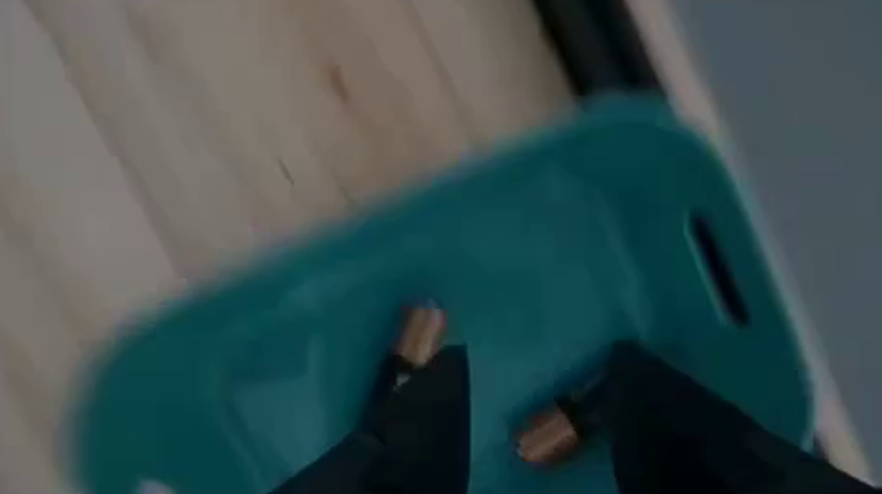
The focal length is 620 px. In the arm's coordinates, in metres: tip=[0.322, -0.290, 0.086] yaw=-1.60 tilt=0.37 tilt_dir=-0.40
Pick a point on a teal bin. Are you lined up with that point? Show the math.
Teal bin: at (482, 332)
Spot straight below the gripper: (461, 313)
Offset right in the image ~ 0.006 m
Offset up in the image ~ -0.007 m
Image right, in the arm's axes = (cos(yaw), sin(yaw)) = (cos(-1.60), sin(-1.60)) = (-0.029, -1.000)
Image up, in the arm's axes = (-sin(yaw), cos(yaw)) = (1.000, -0.029)
Move = offset right * image right + offset up * image up = 0.006 * (-0.029, -1.000) + (-0.007) * (1.000, -0.029) = (-0.007, -0.006) m
Target = tip + move = (0.322, -0.290) + (-0.007, -0.006) = (0.315, -0.296) m
Length of the move = sqrt((-0.007)**2 + (-0.006)**2) = 0.009 m
Lined up (within 0.02 m)? 0.009 < 0.02, so yes
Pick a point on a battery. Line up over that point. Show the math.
Battery: at (546, 435)
Spot straight below the gripper: (461, 313)
Offset right in the image ~ 0.026 m
Offset up in the image ~ -0.039 m
Image right, in the arm's axes = (cos(yaw), sin(yaw)) = (cos(-1.60), sin(-1.60)) = (-0.029, -1.000)
Image up, in the arm's axes = (-sin(yaw), cos(yaw)) = (1.000, -0.029)
Move = offset right * image right + offset up * image up = 0.026 * (-0.029, -1.000) + (-0.039) * (1.000, -0.029) = (-0.040, -0.025) m
Target = tip + move = (0.322, -0.290) + (-0.040, -0.025) = (0.282, -0.315) m
Length of the move = sqrt((-0.040)**2 + (-0.025)**2) = 0.047 m
Lined up before moving (within 0.02 m)? 0.047 >= 0.02, so no
